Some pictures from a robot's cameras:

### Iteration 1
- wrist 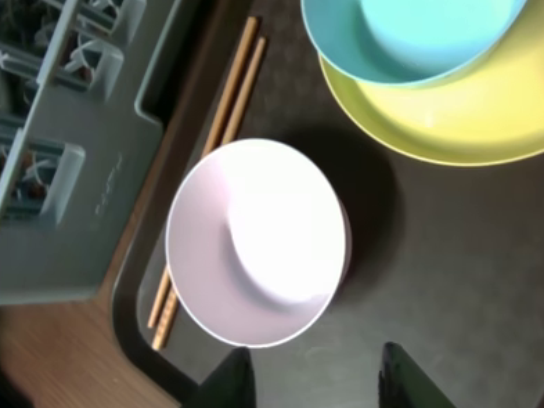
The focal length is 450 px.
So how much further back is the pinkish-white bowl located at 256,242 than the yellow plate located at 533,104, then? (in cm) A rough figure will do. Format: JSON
{"answer_cm": 8}

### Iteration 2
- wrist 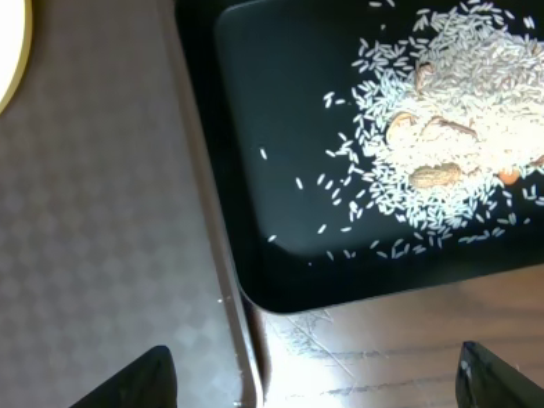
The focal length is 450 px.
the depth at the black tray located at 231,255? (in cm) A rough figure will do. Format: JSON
{"answer_cm": 25}
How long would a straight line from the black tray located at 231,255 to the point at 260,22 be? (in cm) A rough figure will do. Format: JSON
{"answer_cm": 14}
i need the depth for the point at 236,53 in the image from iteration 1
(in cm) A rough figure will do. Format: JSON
{"answer_cm": 33}
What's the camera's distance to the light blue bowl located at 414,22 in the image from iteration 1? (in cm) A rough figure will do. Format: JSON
{"answer_cm": 26}
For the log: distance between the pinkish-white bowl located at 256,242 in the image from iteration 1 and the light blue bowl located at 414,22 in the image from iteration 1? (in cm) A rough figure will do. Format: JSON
{"answer_cm": 17}
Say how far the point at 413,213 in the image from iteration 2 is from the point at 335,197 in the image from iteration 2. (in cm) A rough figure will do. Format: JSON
{"answer_cm": 5}
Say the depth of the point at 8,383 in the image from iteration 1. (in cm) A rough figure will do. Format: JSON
{"answer_cm": 42}
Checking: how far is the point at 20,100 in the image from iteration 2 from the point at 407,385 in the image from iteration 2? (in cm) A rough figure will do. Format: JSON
{"answer_cm": 30}
